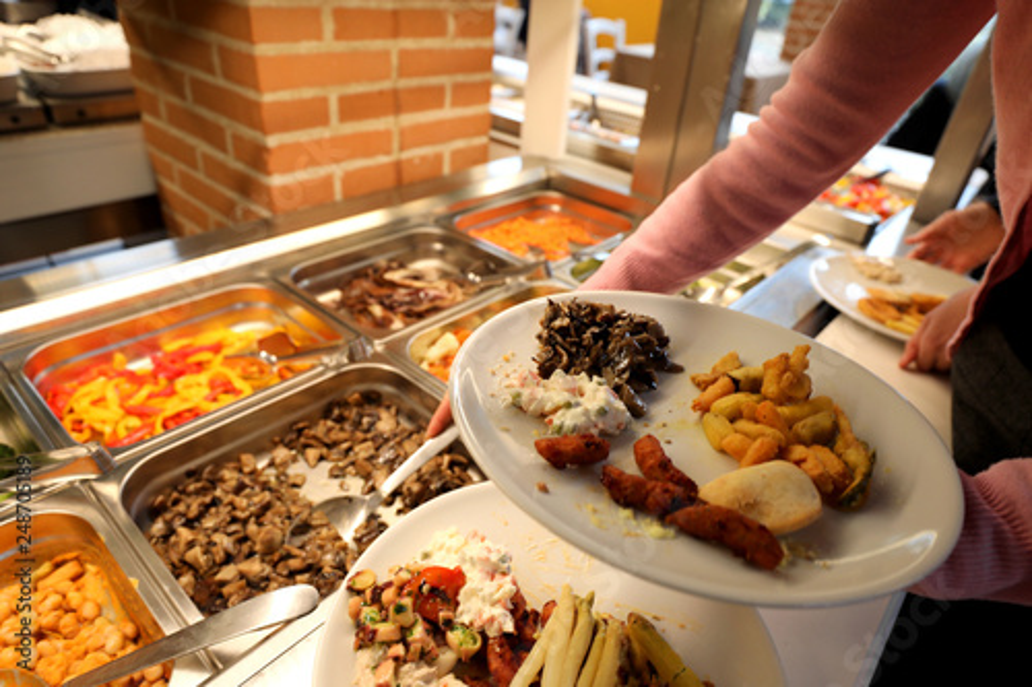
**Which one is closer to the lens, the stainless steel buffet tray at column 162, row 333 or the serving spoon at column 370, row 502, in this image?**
The closer one is the serving spoon.

